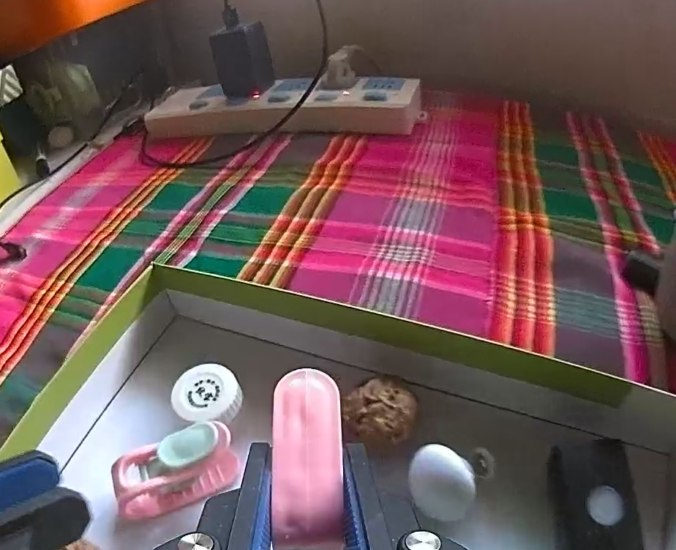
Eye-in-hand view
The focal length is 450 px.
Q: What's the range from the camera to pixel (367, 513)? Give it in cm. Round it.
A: Maybe 8 centimetres.
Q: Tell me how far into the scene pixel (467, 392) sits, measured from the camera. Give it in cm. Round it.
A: Estimated at 16 centimetres.
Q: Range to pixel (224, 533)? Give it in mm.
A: 76 millimetres from the camera.
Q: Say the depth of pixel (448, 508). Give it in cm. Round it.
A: That's 12 centimetres.
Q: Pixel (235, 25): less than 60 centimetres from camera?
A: Yes
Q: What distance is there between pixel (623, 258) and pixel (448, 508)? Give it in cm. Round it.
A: Around 18 centimetres, point to point.
